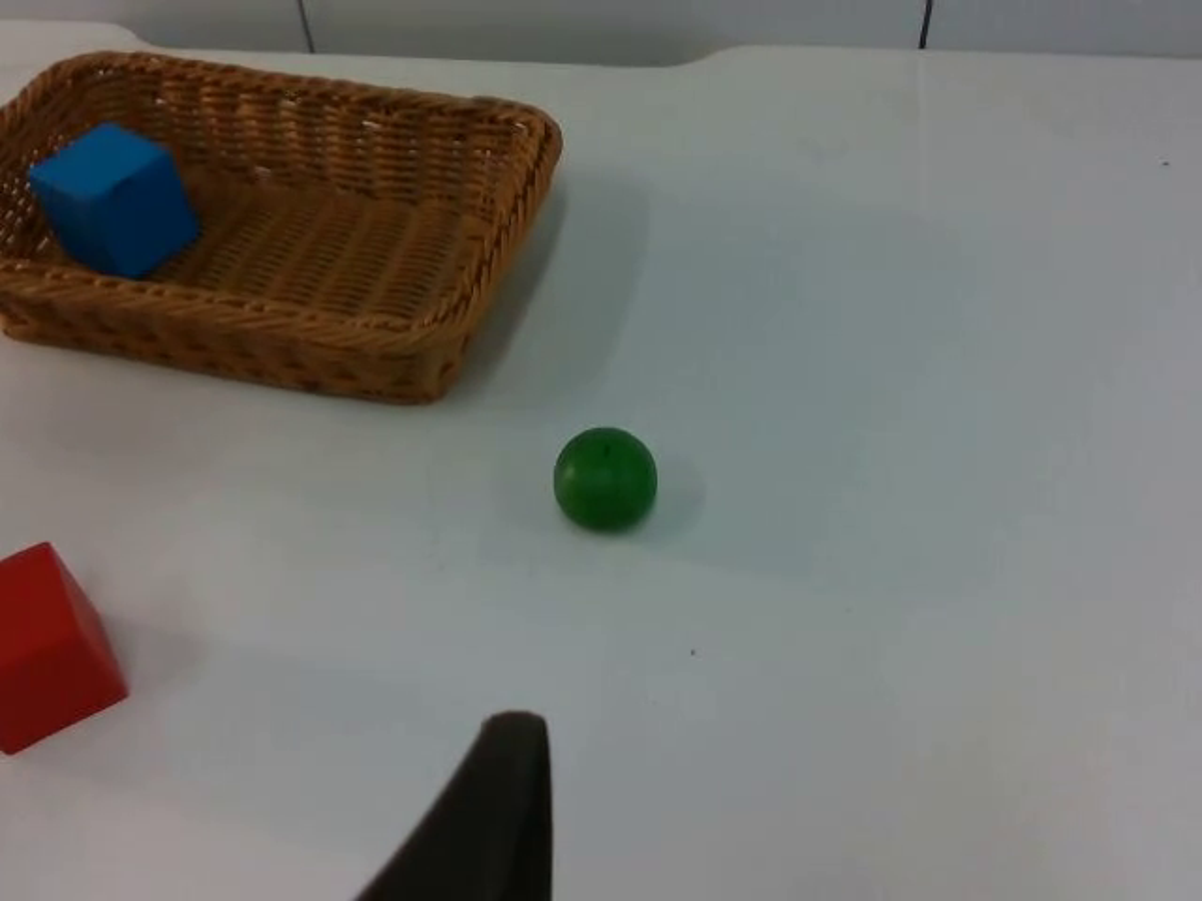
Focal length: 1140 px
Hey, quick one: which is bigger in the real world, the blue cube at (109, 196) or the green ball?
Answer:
the blue cube
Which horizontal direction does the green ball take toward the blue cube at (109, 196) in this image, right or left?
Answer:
left
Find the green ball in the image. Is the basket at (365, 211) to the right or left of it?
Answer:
left
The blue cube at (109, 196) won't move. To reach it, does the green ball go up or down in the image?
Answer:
up
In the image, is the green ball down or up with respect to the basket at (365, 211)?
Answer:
down
